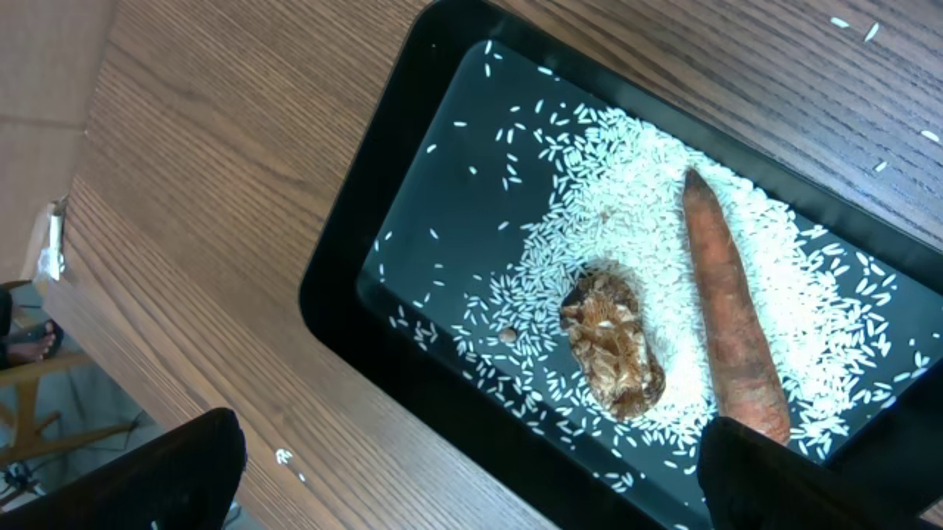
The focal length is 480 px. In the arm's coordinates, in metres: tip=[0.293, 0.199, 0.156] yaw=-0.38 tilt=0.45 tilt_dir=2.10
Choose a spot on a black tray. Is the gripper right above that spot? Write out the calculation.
Black tray: pixel (886, 457)
Going straight down, the gripper lands at: (576, 287)
Offset right in the image ≈ 0.129 m
Offset up in the image ≈ -0.062 m
Image right, in the arm's axes = (cos(yaw), sin(yaw)) = (cos(-0.38), sin(-0.38)) = (0.929, -0.371)
Image up, in the arm's axes = (-sin(yaw), cos(yaw)) = (0.371, 0.929)
Move = offset right × image right + offset up × image up = 0.129 × (0.929, -0.371) + (-0.062) × (0.371, 0.929) = (0.097, -0.105) m
Target = tip + move = (0.293, 0.199) + (0.097, -0.105) = (0.390, 0.094) m
Length of the move = √(0.097² + (-0.105)²) = 0.143 m
Lined up (within 0.02 m)? 0.143 ≥ 0.02, so no
